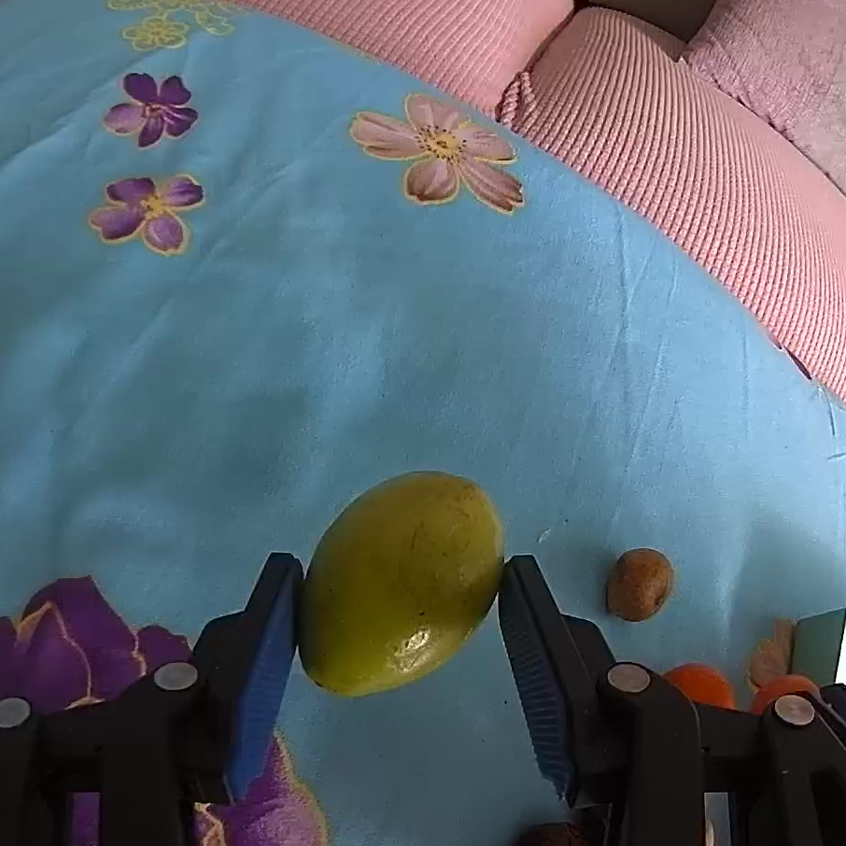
the green fruit width, estimated	3.5 centimetres
distance between the brown nut-like ball at pixel (x=641, y=583) and the pink cover at pixel (x=605, y=102)	37.6 centimetres
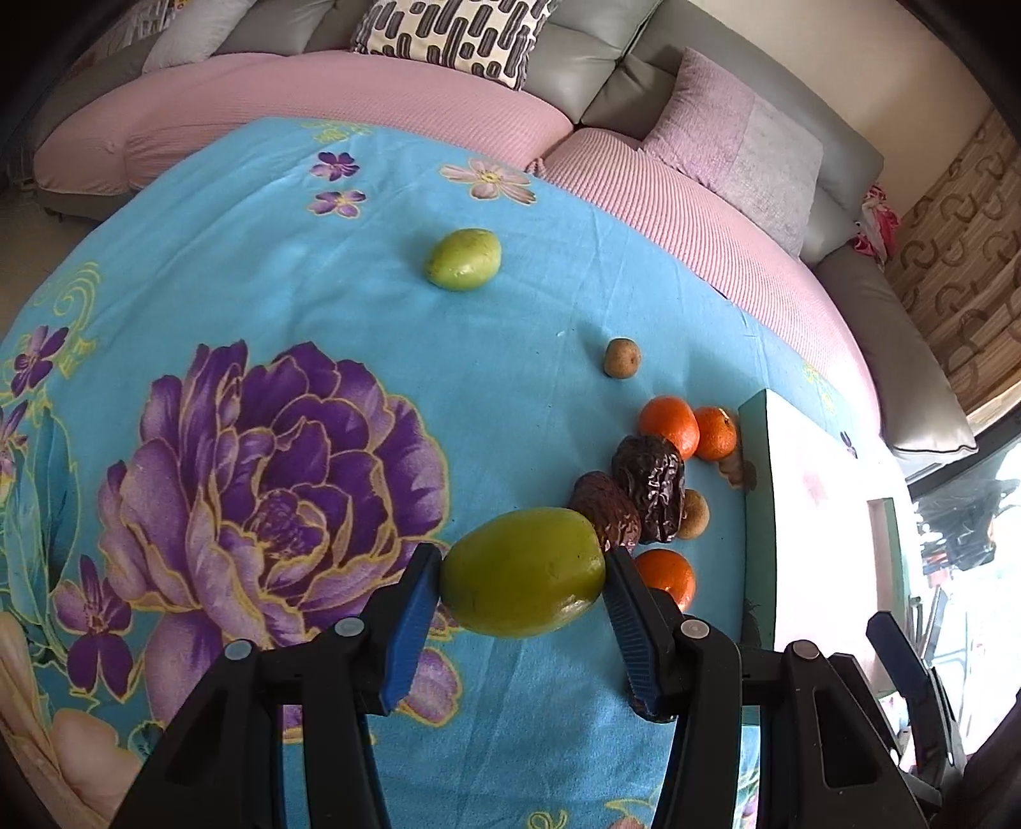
distance between the green fruit at pixel (x=529, y=571) and the blue flowered cloth at pixel (x=246, y=404)	14.2 centimetres
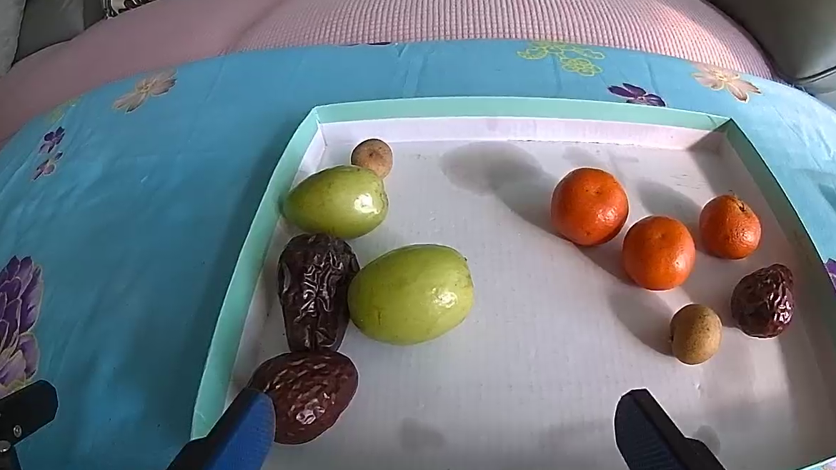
distance between the smaller orange at pixel (x=727, y=223) and the tray at pixel (x=489, y=421)	15.8 centimetres
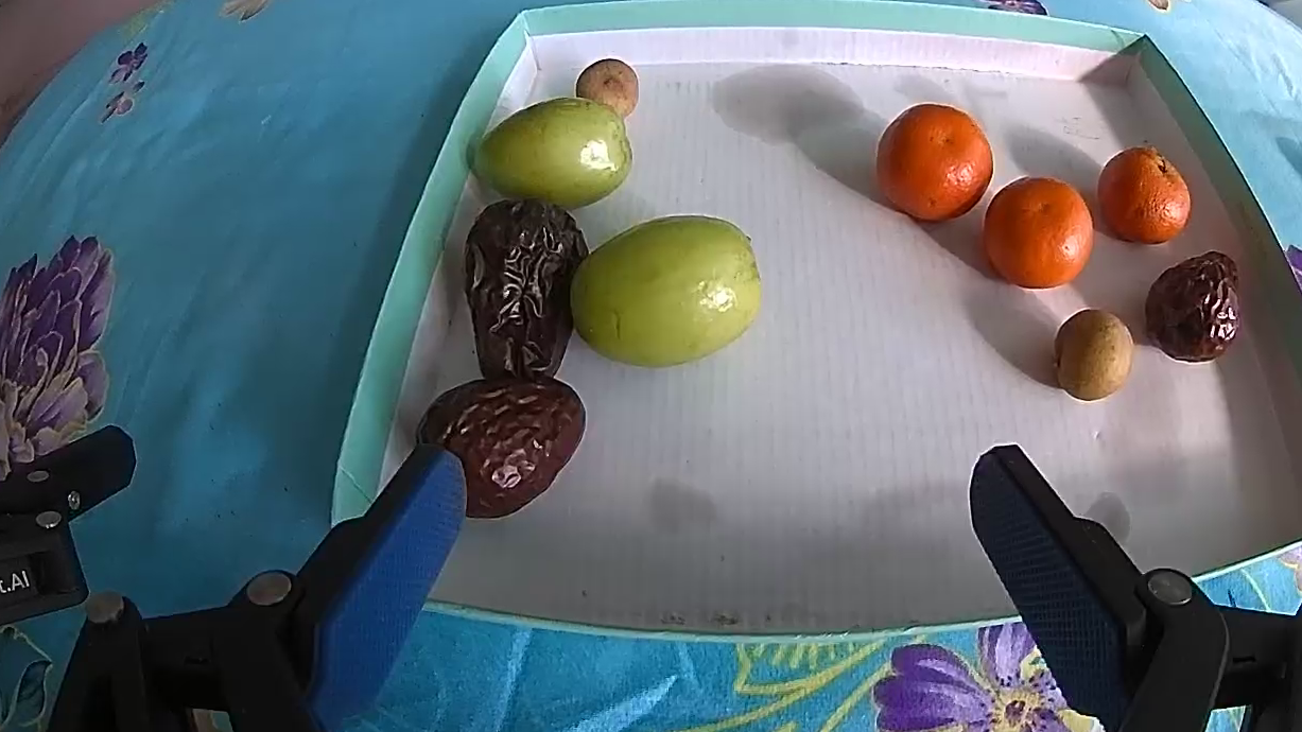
distance between the smaller orange at pixel (x=1143, y=195) and the green fruit at pixel (x=665, y=291)	16.7 centimetres
